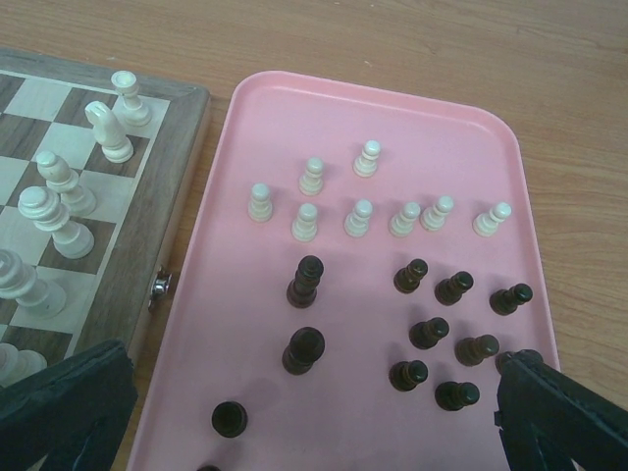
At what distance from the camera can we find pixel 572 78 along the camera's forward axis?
0.37m

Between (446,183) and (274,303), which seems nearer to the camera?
(274,303)

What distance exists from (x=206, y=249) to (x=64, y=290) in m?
0.07

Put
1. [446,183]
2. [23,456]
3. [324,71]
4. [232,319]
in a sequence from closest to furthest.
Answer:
[23,456] < [232,319] < [446,183] < [324,71]

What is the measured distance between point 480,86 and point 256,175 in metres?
0.22

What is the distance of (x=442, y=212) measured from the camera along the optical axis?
246 millimetres

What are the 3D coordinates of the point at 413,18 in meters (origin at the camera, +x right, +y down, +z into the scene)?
(0.097, -0.213, 0.375)

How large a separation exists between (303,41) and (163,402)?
11.86 inches

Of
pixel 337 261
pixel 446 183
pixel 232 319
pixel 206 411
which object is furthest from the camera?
pixel 446 183

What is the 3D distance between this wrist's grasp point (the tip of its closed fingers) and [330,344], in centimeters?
12.6

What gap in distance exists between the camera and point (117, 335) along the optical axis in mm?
185

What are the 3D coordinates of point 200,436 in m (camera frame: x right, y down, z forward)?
(-0.056, 0.100, 0.189)

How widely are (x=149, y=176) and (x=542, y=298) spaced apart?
251mm

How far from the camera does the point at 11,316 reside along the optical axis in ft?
0.60

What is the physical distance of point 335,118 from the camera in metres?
0.30

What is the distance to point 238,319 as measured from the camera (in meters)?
0.22

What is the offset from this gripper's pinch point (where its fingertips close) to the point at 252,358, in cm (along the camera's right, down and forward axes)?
(-3.5, 3.3, 11.3)

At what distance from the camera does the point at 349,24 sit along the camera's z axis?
35.7cm

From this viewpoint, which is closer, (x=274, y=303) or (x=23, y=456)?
(x=23, y=456)

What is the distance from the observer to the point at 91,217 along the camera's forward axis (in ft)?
0.69

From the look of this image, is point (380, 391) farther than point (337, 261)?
No

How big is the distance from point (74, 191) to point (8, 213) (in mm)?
44

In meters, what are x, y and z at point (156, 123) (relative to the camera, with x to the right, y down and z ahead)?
(-0.101, -0.071, 0.245)

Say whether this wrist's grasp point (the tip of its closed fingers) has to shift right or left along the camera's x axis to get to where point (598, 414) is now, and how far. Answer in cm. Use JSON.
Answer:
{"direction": "right", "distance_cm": 4.5}

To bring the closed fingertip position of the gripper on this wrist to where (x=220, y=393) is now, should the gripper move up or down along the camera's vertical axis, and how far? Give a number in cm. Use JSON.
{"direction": "down", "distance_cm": 4.9}

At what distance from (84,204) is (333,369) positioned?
16.2cm

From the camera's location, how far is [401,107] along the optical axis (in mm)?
308
